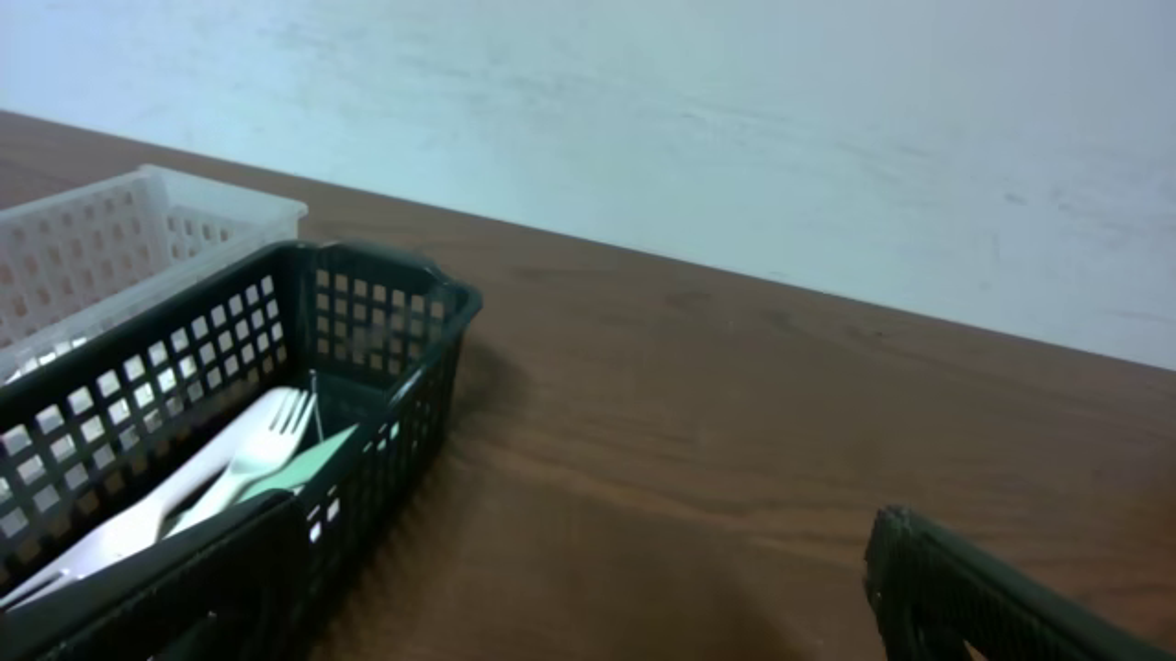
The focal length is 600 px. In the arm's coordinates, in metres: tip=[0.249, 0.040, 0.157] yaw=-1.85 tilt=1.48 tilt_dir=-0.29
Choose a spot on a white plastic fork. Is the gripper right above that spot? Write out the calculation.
White plastic fork: pixel (267, 450)
Spot straight below the gripper: below the image
Offset right in the image: about -0.145 m
Offset up in the image: about 0.161 m
Image right, in the arm's axes = (cos(yaw), sin(yaw)) = (cos(-1.85), sin(-1.85)) = (-0.276, -0.961)
Image up, in the arm's axes = (-sin(yaw), cos(yaw)) = (0.961, -0.276)
Move = offset right * image right + offset up * image up = -0.145 * (-0.276, -0.961) + 0.161 * (0.961, -0.276) = (0.195, 0.095) m
Target = tip + move = (0.249, 0.040) + (0.195, 0.095) = (0.444, 0.135) m
Distance to move = sqrt(0.195^2 + 0.095^2) = 0.217 m
Lined up (within 0.02 m)? 0.217 >= 0.02, so no
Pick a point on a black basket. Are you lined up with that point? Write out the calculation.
Black basket: pixel (344, 314)
Spot straight below the gripper: below the image
Offset right in the image: about -0.134 m
Offset up in the image: about 0.246 m
Image right, in the arm's axes = (cos(yaw), sin(yaw)) = (cos(-1.85), sin(-1.85)) = (-0.276, -0.961)
Image up, in the arm's axes = (-sin(yaw), cos(yaw)) = (0.961, -0.276)
Move = offset right * image right + offset up * image up = -0.134 * (-0.276, -0.961) + 0.246 * (0.961, -0.276) = (0.273, 0.061) m
Target = tip + move = (0.249, 0.040) + (0.273, 0.061) = (0.522, 0.101) m
Distance to move = sqrt(0.273^2 + 0.061^2) = 0.280 m
Lined up (within 0.02 m)? 0.280 >= 0.02, so no
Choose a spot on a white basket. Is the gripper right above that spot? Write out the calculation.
White basket: pixel (116, 241)
Spot straight below the gripper: below the image
Offset right in the image: about -0.281 m
Offset up in the image: about 0.274 m
Image right, in the arm's axes = (cos(yaw), sin(yaw)) = (cos(-1.85), sin(-1.85)) = (-0.276, -0.961)
Image up, in the arm's axes = (-sin(yaw), cos(yaw)) = (0.961, -0.276)
Move = offset right * image right + offset up * image up = -0.281 * (-0.276, -0.961) + 0.274 * (0.961, -0.276) = (0.341, 0.194) m
Target = tip + move = (0.249, 0.040) + (0.341, 0.194) = (0.590, 0.234) m
Distance to move = sqrt(0.341^2 + 0.194^2) = 0.392 m
Lined up (within 0.02 m)? 0.392 >= 0.02, so no
